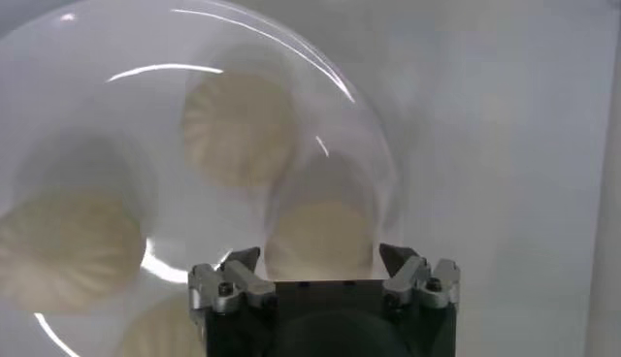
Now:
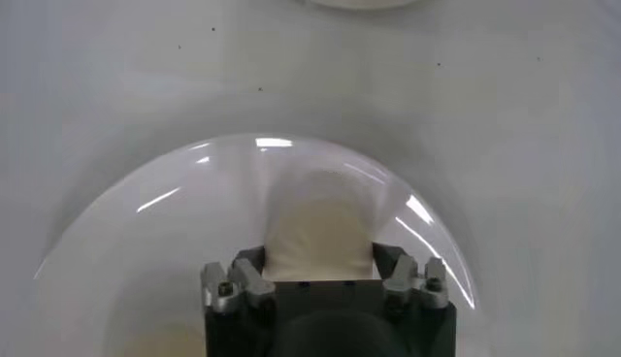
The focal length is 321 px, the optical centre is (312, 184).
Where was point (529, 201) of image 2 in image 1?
[461, 104]
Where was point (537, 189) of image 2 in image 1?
[470, 94]
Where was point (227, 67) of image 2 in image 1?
out of view
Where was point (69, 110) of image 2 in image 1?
out of view
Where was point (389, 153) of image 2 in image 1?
[324, 42]
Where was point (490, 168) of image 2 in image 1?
[425, 68]
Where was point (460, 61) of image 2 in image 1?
out of view
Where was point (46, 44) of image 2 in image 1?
out of view
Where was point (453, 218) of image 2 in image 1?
[385, 113]
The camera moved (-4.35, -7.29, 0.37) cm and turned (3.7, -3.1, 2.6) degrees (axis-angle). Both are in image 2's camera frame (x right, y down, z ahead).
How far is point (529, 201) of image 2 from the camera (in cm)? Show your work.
Same point in image 1: (461, 104)
Lens distortion: small
With the camera's turn undone = (461, 104) rotated by (-3.7, 3.1, -2.6) degrees = (477, 117)
Shift in y = 117 - 201 = -84 px
Pixels from centre = 117 - 184 = -67 px
Depth = (focal length × move down - pixels from centre × move ahead) / shift = (321 × (-7.29) - (-67) × 0.37) / (-84) = (-2340.09 - (-24.79)) / (-84) = -2315.3 / (-84) = 27.6 cm
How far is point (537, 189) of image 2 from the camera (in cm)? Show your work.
Same point in image 1: (470, 94)
Lens distortion: small
With the camera's turn undone = (470, 94) rotated by (-3.7, 3.1, -2.6) degrees = (485, 106)
Shift in y = 106 - 189 = -83 px
Pixels from centre = 106 - 184 = -78 px
Depth = (focal length × move down - pixels from centre × move ahead) / shift = (321 × (-7.29) - (-78) × 0.37) / (-83) = (-2340.09 - (-28.86)) / (-83) = -2311.23 / (-83) = 27.8 cm
